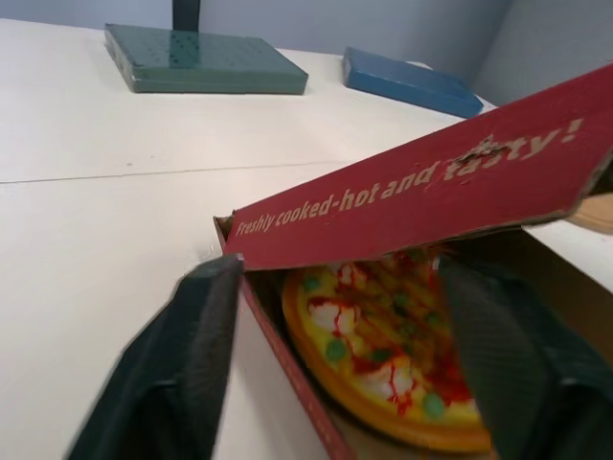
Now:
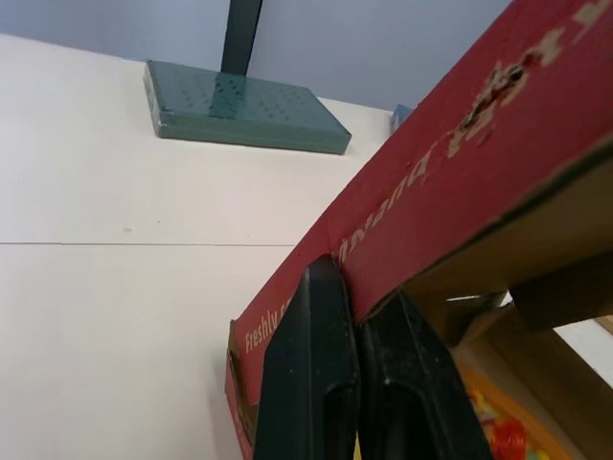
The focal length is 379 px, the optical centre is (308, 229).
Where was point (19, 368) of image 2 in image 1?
[78, 258]
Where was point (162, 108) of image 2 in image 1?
[133, 64]
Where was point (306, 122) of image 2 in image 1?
[266, 67]
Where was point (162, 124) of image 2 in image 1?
[136, 78]
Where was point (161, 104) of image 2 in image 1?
[132, 61]
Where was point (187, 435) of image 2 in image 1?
hidden
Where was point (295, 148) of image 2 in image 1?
[259, 92]
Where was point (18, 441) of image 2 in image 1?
[95, 297]
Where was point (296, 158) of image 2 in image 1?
[261, 101]
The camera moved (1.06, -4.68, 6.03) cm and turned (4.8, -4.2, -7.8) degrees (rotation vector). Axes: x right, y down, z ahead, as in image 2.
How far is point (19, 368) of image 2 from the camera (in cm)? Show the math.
Same point in image 1: (78, 258)
Lens distortion: small
With the camera's turn undone = (78, 258) rotated by (-4.8, 4.2, 7.8) degrees = (109, 260)
Shift in y = 260 - 368 = -108 px
Pixels from centre = 260 - 229 = 31 px
Depth = (focal length × move down - pixels from centre × move ahead) / shift = (379 × (-4.68) - 31 × 6.03) / (-108) = (-1773.72 - 186.93) / (-108) = -1960.65 / (-108) = 18.2 cm
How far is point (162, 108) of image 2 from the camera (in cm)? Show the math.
Same point in image 1: (133, 64)
Lens distortion: small
With the camera's turn undone = (133, 64) rotated by (-4.8, 4.2, 7.8) degrees = (191, 86)
Shift in x = 191 - 162 = 29 px
Pixels from centre = 191 - 308 = -117 px
Depth = (focal length × move right - pixels from centre × move ahead) / shift = (379 × 1.06 - (-117) × 6.03) / 29 = (401.74 - (-705.51)) / 29 = 1107.25 / 29 = 38.2 cm
